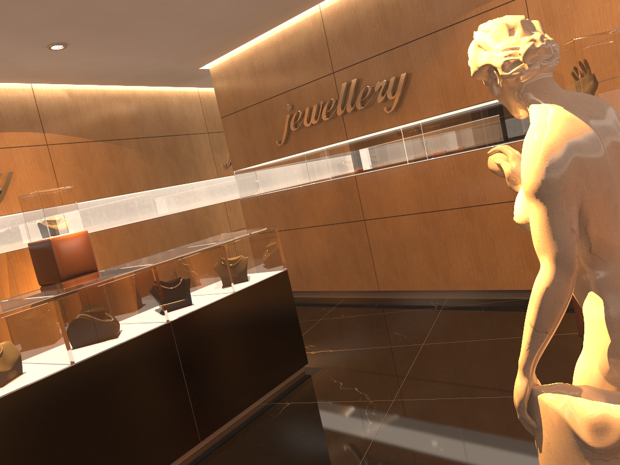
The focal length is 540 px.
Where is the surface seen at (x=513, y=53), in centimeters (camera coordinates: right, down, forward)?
(49, -43, 130)

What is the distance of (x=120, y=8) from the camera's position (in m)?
4.65

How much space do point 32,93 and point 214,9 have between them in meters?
2.72

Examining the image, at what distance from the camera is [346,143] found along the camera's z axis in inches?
237

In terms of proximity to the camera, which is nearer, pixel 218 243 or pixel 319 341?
pixel 218 243

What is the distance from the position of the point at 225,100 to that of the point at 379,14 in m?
2.69

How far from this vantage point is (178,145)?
26.9 feet

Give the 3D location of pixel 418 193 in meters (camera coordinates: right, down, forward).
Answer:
(1.11, -0.40, 5.50)

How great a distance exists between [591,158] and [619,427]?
0.60 metres

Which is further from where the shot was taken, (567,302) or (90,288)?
(90,288)

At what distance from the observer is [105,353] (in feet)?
9.62

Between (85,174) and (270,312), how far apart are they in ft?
13.1

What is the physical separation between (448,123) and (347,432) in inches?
123

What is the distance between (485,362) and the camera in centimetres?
379

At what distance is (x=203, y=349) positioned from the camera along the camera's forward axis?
138 inches

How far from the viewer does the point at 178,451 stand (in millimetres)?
3248

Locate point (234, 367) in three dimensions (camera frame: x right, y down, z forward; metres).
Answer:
(-0.53, 0.94, 3.71)

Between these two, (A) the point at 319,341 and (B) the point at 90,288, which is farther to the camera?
(A) the point at 319,341

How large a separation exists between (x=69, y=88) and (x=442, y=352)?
18.4 ft

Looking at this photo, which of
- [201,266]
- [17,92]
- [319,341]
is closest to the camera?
[201,266]

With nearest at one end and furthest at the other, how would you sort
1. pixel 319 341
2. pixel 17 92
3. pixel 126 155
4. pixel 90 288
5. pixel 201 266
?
pixel 90 288
pixel 201 266
pixel 319 341
pixel 17 92
pixel 126 155

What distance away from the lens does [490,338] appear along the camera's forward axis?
13.9 feet

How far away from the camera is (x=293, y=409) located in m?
3.71
